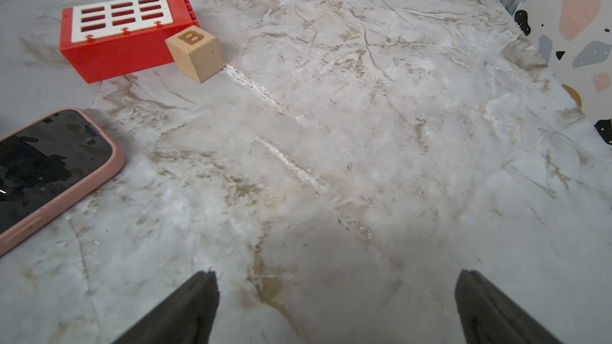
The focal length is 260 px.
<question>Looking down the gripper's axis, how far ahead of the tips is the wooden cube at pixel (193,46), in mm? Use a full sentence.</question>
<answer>In the pointing direction, the distance still to close between the jaws and the wooden cube at pixel (193,46) is 154 mm.</answer>
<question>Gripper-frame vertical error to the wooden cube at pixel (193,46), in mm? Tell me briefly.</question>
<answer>Shift 57 mm up.</answer>
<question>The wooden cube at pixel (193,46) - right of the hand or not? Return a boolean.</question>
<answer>False</answer>
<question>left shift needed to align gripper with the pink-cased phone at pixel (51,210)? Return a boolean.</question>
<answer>True</answer>
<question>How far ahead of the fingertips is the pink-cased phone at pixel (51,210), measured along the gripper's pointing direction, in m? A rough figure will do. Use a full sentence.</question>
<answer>The approach depth from the fingertips to the pink-cased phone at pixel (51,210) is about 0.05 m.</answer>
